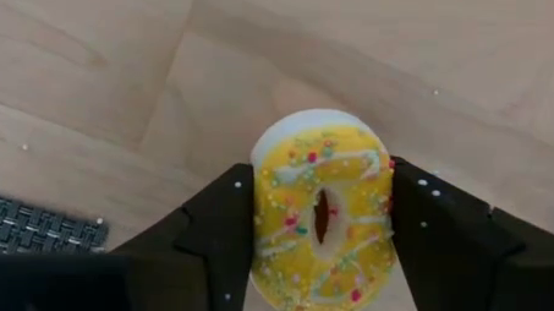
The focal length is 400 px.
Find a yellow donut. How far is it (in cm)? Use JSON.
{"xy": [321, 158], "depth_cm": 8.8}
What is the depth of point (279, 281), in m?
0.087
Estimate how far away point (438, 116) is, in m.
0.113
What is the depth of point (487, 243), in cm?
6.2
